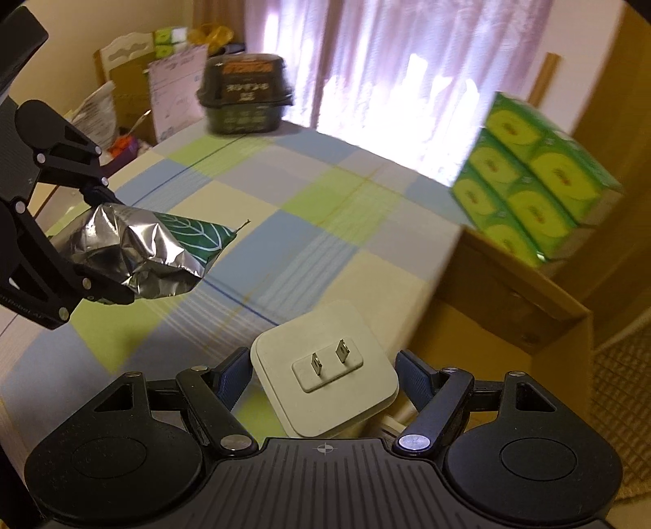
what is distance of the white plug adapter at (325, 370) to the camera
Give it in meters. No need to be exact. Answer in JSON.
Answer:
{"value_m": 0.13}
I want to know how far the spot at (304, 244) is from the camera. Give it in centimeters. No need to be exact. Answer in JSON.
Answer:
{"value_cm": 44}
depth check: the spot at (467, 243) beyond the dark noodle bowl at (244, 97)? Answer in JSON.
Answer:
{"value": false}
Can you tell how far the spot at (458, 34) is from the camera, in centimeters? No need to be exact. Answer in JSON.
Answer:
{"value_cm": 86}
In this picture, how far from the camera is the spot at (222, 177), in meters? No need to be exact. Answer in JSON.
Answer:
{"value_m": 0.51}
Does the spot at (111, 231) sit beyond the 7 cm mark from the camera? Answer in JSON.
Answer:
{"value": true}
